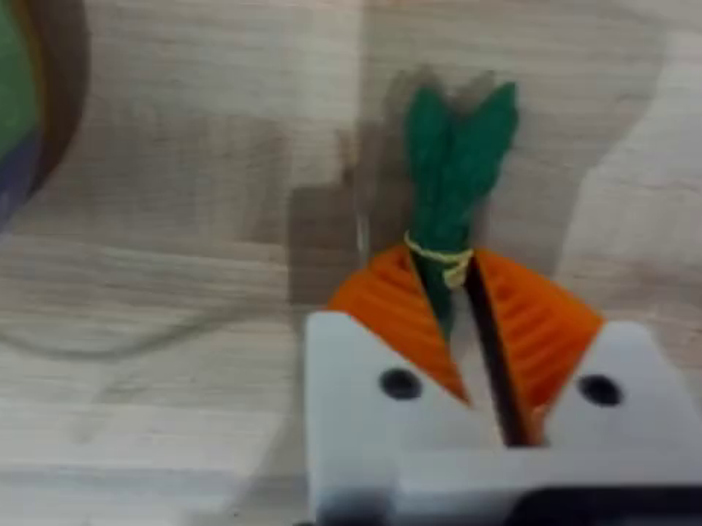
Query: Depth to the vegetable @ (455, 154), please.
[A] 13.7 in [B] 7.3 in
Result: B
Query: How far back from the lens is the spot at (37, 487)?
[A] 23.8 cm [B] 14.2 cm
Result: A
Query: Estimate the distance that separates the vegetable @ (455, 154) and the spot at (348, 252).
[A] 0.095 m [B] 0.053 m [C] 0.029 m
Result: B
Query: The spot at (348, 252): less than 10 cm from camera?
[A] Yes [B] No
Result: B
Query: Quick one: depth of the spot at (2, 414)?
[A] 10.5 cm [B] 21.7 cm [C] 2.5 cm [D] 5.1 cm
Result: B
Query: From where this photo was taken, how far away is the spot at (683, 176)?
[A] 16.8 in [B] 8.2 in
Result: B
